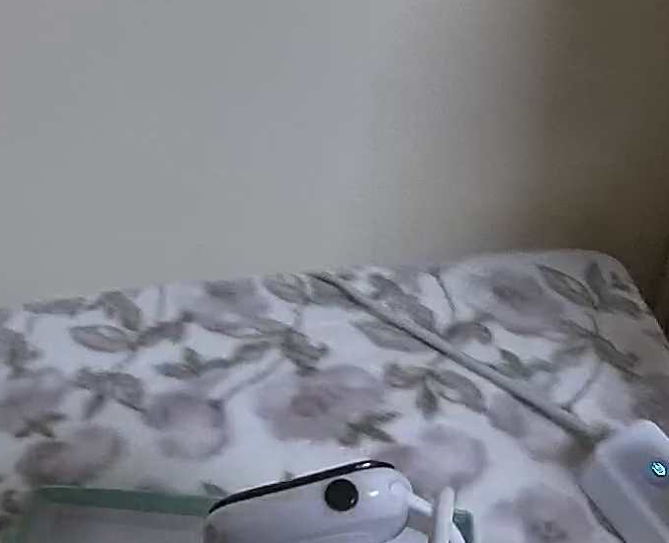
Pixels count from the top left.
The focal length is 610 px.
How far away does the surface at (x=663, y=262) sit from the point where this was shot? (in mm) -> 515 millimetres
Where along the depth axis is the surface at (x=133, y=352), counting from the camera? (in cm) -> 40.7 centimetres
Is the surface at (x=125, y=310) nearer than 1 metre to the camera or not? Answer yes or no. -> yes
